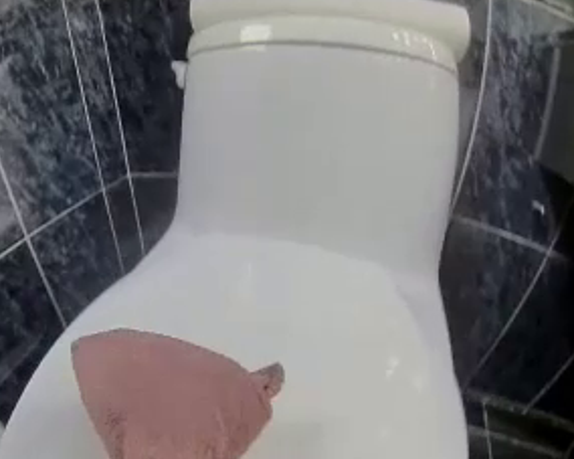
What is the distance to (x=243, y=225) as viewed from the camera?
0.46 metres

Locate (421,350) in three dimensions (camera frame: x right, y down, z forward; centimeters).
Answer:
(12.6, 9.8, 27.2)

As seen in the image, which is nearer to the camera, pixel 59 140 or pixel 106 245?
pixel 59 140

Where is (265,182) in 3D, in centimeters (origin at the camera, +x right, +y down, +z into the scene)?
(-2.7, -6.3, 44.2)

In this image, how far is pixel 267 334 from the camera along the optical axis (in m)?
0.27

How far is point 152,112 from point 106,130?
10.6cm

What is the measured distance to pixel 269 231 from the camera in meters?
0.46

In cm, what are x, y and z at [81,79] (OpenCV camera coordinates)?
(-35.5, -32.2, 51.9)

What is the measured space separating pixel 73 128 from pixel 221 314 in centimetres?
48.6

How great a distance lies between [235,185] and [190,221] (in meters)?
0.10

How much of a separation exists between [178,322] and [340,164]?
0.28 metres

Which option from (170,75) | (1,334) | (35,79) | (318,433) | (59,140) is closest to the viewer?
(318,433)

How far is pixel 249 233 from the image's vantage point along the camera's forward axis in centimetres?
46.2

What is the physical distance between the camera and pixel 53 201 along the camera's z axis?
45.9 centimetres

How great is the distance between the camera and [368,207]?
43.3 cm

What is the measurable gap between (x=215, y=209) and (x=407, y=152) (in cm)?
26.8

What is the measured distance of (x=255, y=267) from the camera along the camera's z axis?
389 millimetres

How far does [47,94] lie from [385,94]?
0.50 metres

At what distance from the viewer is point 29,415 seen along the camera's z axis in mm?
135

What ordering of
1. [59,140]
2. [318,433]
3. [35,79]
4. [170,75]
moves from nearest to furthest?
1. [318,433]
2. [35,79]
3. [59,140]
4. [170,75]

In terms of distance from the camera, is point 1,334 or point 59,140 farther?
point 59,140

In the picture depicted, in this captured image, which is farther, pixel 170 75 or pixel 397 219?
pixel 170 75

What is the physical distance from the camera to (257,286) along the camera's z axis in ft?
1.13
